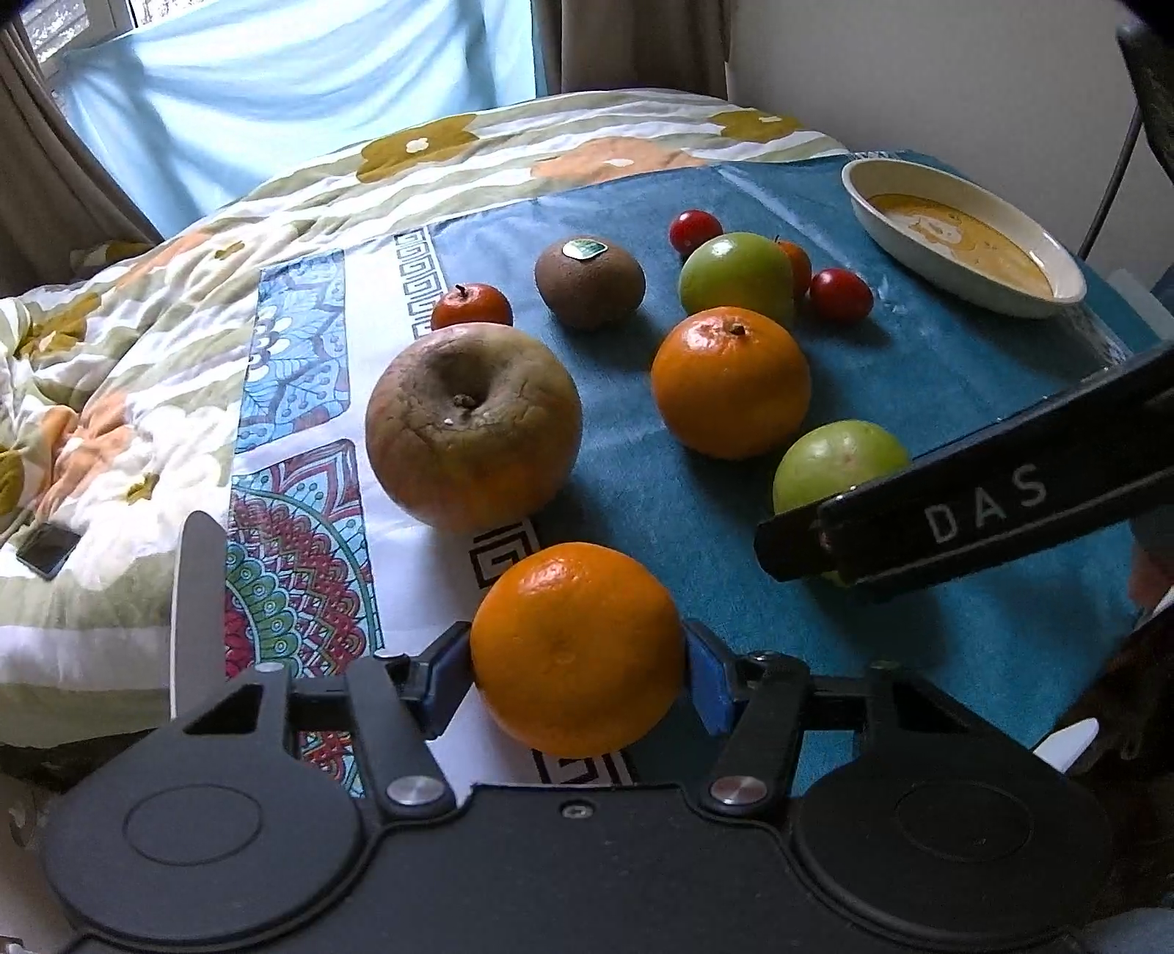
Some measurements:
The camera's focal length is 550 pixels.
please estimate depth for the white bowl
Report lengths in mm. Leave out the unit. 323
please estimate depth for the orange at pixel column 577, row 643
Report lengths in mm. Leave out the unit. 124
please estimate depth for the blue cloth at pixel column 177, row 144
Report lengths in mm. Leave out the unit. 929
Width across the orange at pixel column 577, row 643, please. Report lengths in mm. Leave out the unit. 53
